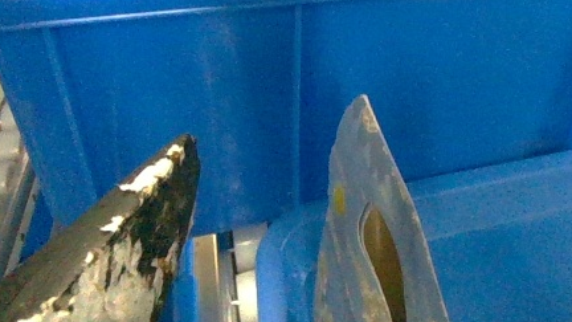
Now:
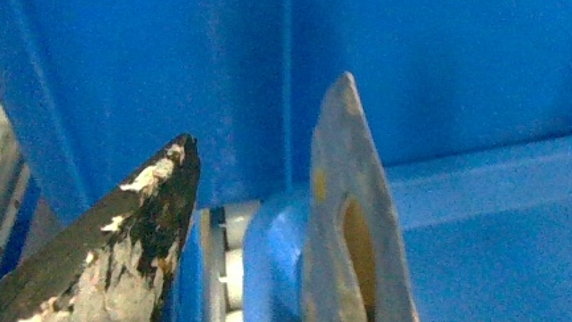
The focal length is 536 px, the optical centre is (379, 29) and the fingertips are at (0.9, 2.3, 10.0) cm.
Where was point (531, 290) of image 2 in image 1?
[528, 298]
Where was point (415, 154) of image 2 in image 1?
[411, 174]
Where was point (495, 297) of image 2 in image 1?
[495, 304]
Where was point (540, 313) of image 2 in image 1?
[538, 318]
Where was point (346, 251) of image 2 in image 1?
[368, 258]
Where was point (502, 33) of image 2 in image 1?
[491, 57]
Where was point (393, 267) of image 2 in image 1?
[420, 265]
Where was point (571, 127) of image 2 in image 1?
[559, 144]
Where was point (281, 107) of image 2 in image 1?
[289, 133]
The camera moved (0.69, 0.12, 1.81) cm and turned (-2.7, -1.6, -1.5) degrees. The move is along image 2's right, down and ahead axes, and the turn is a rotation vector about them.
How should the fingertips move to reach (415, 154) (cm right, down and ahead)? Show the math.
In image 1: (411, 174)
Lens distortion: small
Corrected for the turn = (411, 174) rotated by (2.7, 1.6, 1.5) degrees = (422, 148)
Disparity in x = 422 - 415 = 7 px, too small to triangulate
Depth by eye ≈ 31.4 cm
Right of the camera = (x - centre x) · depth / focal length = (415 - 379) · 31.4 / 536 = 2.1 cm
Down from the camera = (y - centre y) · depth / focal length = (154 - 29) · 31.4 / 536 = 7.3 cm
From the fingertips = (right, down, depth) - fingertips = (2.1, 7.3, 31.4) - (0.9, 2.3, 10.0) = (1.2, 5.0, 21.4) cm
Between the fingers? no
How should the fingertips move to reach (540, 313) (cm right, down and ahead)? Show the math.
In image 1: (538, 318)
Lens distortion: small, but the point shifts too little to triangulate reliably
Depth by eye ≈ 27.6 cm
Right of the camera ≈ 8.4 cm
Down from the camera ≈ 14.8 cm
From the fingertips = (right, down, depth) - fingertips = (8.4, 14.8, 27.6) - (0.9, 2.3, 10.0) = (7.5, 12.5, 17.6) cm
Between the fingers? no
